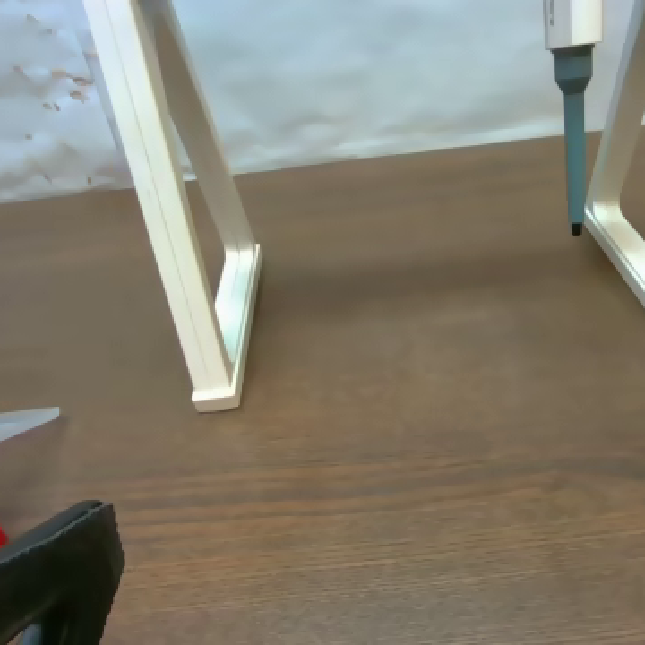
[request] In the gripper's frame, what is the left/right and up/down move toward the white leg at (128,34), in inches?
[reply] Left 4.8 inches, then up 2.6 inches.
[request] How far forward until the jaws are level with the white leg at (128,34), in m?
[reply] Approx. 0.216 metres.
